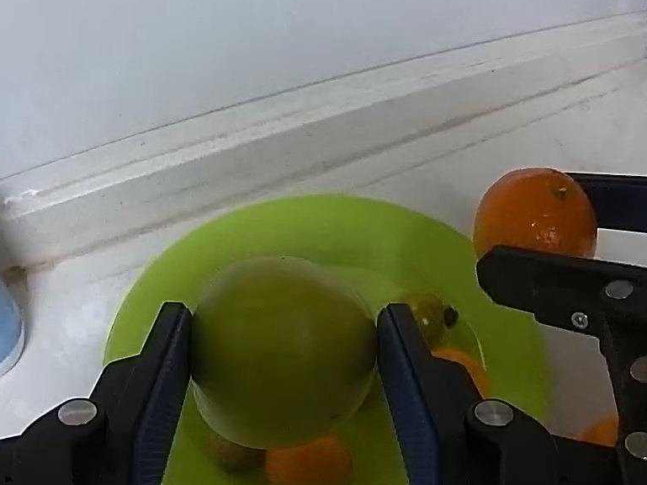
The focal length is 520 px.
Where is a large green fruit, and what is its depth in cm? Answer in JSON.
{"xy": [281, 360], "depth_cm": 10.1}
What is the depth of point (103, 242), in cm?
32.3
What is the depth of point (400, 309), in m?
0.11
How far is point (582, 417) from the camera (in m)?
0.21
